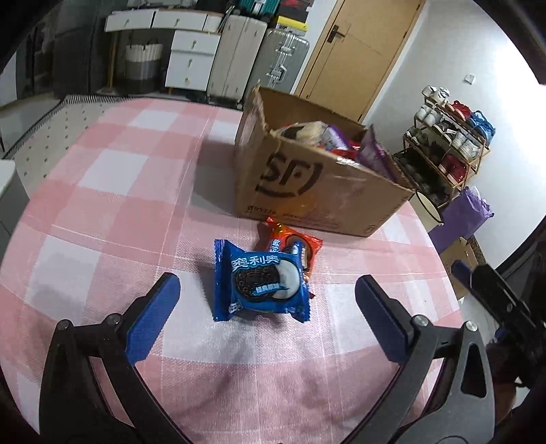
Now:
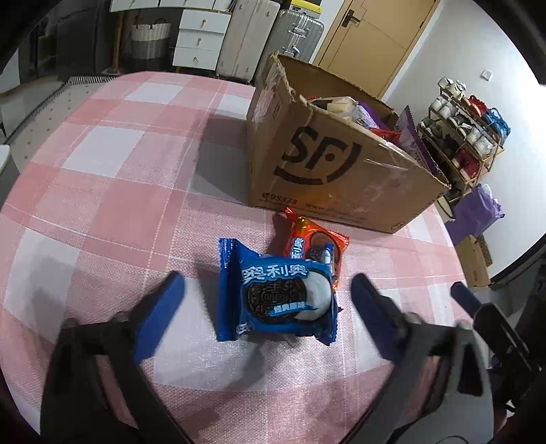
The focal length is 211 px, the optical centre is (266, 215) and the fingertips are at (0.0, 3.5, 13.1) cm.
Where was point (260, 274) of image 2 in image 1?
[244, 263]
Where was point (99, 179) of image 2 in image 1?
[113, 196]
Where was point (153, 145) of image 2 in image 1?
[156, 167]
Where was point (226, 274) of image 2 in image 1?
[220, 267]
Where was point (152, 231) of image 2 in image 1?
[160, 237]
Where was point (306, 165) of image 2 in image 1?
[279, 182]
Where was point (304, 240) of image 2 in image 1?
[281, 241]
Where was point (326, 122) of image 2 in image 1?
[292, 149]
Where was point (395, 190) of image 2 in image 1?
[359, 198]
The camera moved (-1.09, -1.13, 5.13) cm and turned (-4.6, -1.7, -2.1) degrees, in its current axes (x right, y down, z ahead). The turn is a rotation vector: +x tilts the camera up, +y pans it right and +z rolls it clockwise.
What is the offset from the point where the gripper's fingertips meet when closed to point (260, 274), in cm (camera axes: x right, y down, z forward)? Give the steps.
Same point in image 1: (244, 263)
Lens distortion: small
With the camera's turn undone = (244, 263) rotated by (4.6, 1.7, 2.1) degrees = (249, 245)
Disparity in y = 245 - 274 = -29 px
Pixels from centre = 245 - 215 = 30 px
Depth = (focal length · move down - pixels from centre · move ahead) / disparity = (211 · (-1.13) - 30 · 5.13) / (-29) = (-238.43 - 153.9) / (-29) = -392.33 / (-29) = 13.5 cm
Right of the camera = (x - centre x) · depth / focal length = (260 - 266) · 13.5 / 211 = -0.4 cm
Down from the camera = (y - centre y) · depth / focal length = (274 - 215) · 13.5 / 211 = 3.8 cm
From the fingertips = (right, down, depth) - fingertips = (-0.4, 3.8, 13.5) - (0.0, 3.5, 13.1) = (-0.4, 0.3, 0.4) cm
Between the fingers? yes
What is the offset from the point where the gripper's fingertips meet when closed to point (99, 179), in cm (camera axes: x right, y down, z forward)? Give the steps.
Same point in image 1: (113, 196)
Lens distortion: too large to triangulate
Depth by eye ≈ 17.2 cm
Right of the camera ≈ -18.2 cm
Down from the camera ≈ -3.9 cm
From the fingertips = (right, down, depth) - fingertips = (-18.2, -3.9, 17.2) - (0.0, 3.5, 13.1) = (-18.2, -7.4, 4.1) cm
Between the fingers? no
